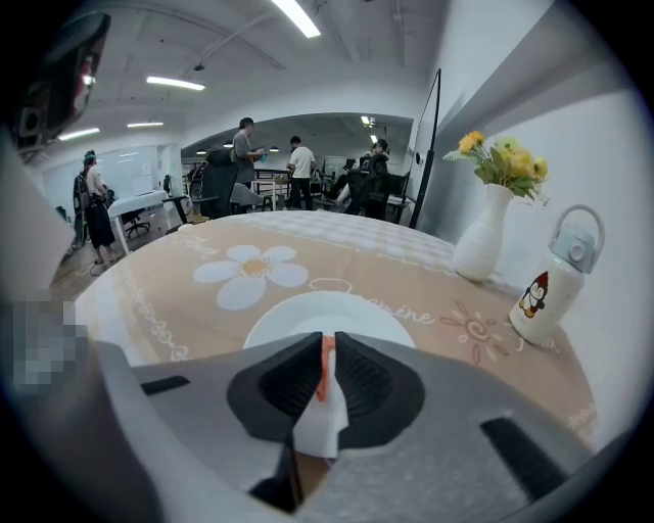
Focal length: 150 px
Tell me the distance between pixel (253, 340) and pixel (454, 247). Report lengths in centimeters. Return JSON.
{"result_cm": 61.5}

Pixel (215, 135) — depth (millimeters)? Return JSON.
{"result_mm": 3467}

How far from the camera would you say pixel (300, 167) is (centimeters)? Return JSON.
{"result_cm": 304.5}

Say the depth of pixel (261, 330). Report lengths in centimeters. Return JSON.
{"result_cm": 13.0}

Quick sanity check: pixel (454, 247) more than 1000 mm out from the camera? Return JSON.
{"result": false}

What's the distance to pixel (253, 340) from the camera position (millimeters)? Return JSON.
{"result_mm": 121}

